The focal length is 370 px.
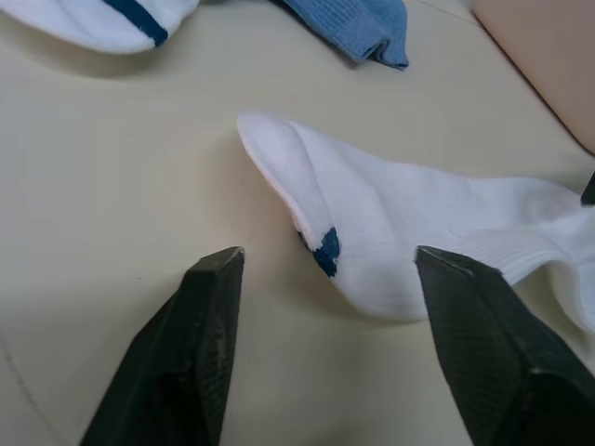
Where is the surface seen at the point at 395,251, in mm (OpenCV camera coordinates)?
(32, 9, 119)

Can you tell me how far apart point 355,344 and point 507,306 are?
52 mm

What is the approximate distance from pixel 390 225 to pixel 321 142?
0.036m

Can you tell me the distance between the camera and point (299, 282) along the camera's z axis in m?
0.117

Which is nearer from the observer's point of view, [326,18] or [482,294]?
[482,294]

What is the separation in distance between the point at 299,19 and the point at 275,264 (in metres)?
0.168

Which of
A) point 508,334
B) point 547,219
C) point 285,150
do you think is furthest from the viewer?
point 547,219

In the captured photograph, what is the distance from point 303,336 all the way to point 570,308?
4.98 inches

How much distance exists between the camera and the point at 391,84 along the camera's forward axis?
0.227m

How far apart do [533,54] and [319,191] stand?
0.340 metres

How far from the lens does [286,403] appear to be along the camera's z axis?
9.1 cm

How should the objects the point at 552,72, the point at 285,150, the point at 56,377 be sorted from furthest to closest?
1. the point at 552,72
2. the point at 285,150
3. the point at 56,377

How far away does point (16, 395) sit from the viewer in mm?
78

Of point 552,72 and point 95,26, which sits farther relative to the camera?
point 552,72

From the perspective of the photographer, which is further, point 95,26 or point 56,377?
point 95,26

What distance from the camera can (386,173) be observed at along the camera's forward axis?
0.150 metres

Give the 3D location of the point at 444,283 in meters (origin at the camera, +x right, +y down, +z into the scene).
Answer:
(0.033, 0.014, 0.082)

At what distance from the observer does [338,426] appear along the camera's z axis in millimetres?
92

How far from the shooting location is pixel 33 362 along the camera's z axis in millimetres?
82

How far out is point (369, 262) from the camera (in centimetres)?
11.1

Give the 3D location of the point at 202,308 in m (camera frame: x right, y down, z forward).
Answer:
(-0.017, 0.015, 0.066)

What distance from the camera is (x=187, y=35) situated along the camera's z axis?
0.163m

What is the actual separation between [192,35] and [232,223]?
10.0 cm
